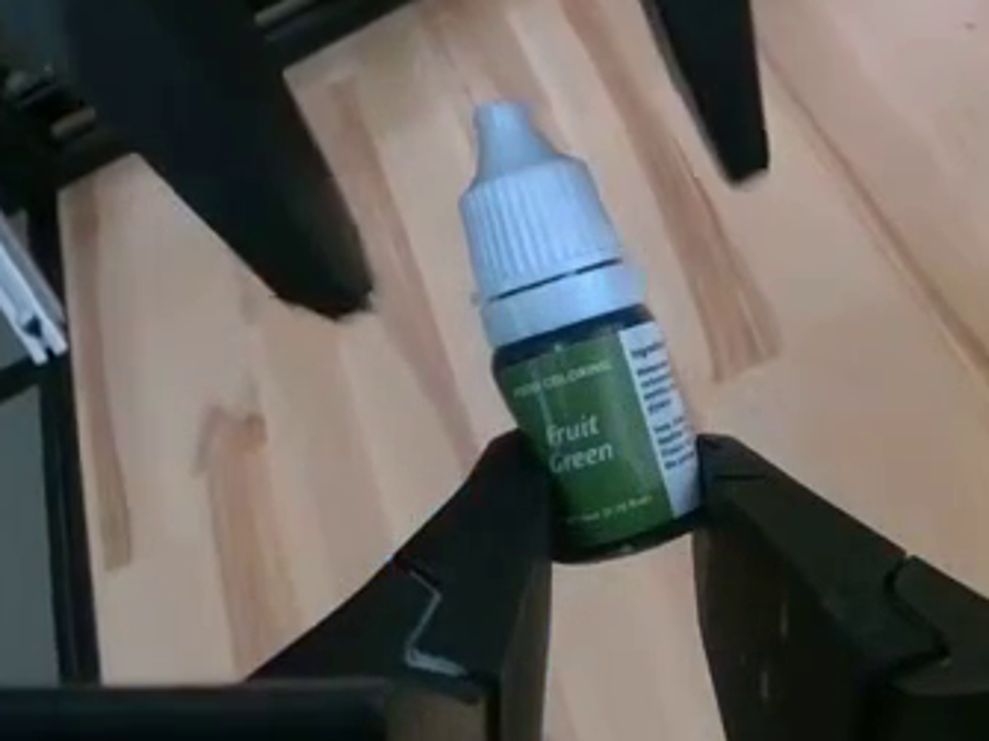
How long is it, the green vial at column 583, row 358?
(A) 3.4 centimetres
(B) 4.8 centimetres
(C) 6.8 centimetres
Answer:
(B) 4.8 centimetres
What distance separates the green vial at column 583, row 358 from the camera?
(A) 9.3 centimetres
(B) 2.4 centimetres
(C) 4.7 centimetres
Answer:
(A) 9.3 centimetres
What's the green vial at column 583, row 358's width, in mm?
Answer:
15 millimetres.
